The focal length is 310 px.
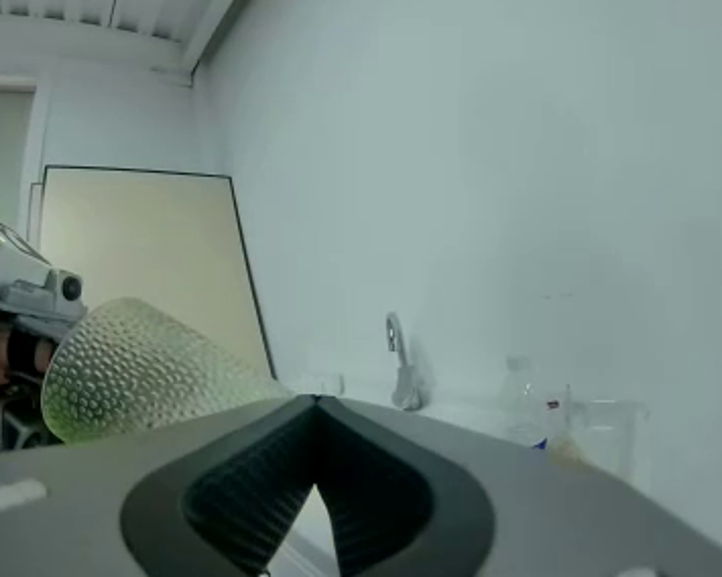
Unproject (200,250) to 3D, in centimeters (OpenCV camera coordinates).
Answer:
(-74.5, -16.4, 130.1)

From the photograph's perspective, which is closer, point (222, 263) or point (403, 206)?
point (403, 206)

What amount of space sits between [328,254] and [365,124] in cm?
44.1

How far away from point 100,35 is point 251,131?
1.389 meters

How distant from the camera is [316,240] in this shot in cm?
107.1

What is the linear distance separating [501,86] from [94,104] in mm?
2085

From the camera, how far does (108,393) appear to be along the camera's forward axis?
8.1 centimetres

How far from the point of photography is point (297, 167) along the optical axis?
109.1 cm

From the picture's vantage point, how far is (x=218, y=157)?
157.7 cm

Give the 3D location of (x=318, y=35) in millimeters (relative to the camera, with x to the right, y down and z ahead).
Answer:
(-142, -951, 922)

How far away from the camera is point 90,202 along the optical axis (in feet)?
3.218

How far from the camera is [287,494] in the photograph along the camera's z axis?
94 mm

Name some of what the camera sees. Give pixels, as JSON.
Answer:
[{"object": "cup", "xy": [145, 366]}]

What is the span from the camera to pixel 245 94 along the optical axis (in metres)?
1.315

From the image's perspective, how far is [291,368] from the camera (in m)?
1.270

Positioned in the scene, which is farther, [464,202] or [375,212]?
[375,212]

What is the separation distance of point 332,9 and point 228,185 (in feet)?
3.278

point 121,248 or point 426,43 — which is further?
point 121,248
